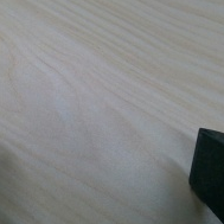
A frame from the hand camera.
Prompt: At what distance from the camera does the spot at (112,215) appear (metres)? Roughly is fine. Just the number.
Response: 0.09

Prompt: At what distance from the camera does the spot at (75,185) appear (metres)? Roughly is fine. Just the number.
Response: 0.10

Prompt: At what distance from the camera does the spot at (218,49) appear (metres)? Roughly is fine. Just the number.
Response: 0.15

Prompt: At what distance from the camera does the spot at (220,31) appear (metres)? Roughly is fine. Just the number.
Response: 0.16

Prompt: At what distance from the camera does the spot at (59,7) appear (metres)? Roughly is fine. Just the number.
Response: 0.15

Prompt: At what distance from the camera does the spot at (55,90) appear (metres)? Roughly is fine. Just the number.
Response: 0.12

